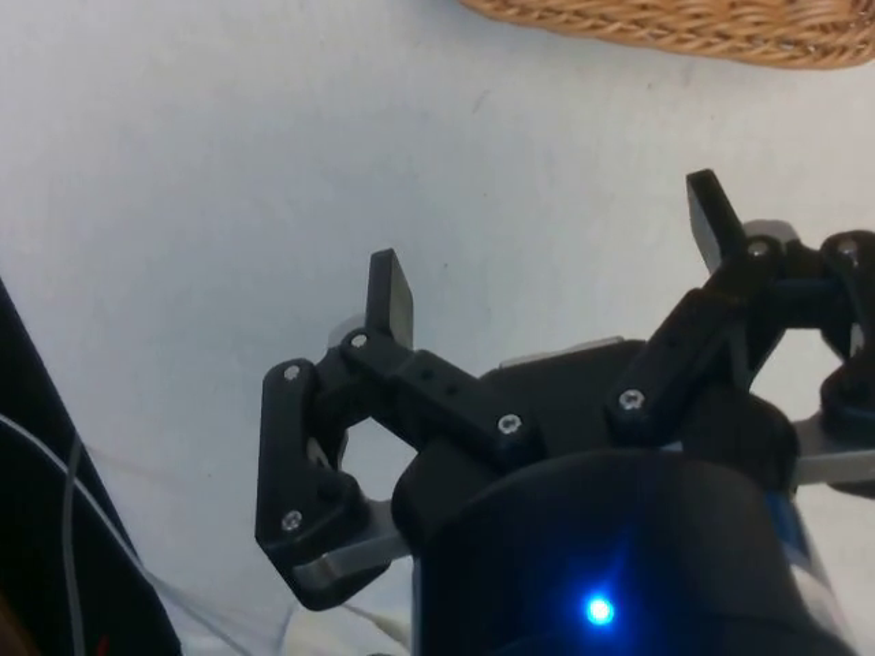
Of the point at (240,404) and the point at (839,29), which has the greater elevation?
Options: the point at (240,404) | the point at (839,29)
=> the point at (839,29)
